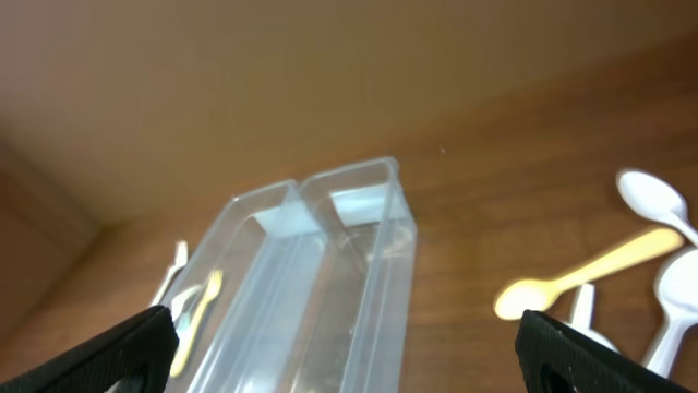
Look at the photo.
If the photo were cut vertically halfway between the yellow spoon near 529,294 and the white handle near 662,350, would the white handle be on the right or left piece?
Right.

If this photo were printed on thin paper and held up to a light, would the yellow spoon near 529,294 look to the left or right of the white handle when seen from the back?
Right.

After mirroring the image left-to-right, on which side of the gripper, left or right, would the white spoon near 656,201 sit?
Left.

